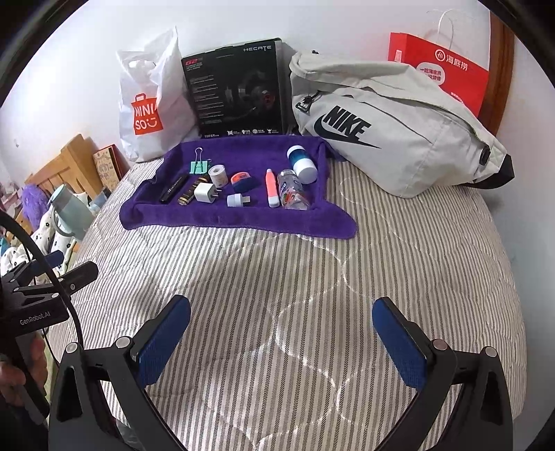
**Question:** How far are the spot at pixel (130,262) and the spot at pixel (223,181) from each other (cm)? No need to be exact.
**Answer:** 21 cm.

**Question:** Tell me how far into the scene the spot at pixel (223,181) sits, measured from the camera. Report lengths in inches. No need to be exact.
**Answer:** 14 in.

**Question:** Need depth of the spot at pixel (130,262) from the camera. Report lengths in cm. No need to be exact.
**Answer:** 29 cm.

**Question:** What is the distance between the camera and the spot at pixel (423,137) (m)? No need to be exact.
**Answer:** 0.22 m.

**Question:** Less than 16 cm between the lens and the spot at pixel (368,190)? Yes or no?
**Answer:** No.

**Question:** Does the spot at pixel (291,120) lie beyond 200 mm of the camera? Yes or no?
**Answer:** Yes.

